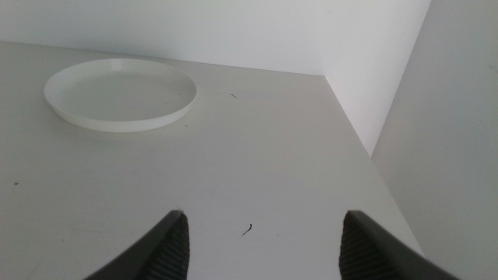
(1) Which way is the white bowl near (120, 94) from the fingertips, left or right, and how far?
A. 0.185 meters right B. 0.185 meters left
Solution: B.
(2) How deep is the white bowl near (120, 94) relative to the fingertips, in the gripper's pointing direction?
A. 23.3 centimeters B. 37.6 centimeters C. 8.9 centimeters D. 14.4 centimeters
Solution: B.
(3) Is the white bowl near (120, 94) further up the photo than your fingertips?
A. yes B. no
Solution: A.
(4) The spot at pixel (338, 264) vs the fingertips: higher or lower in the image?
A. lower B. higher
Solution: A.
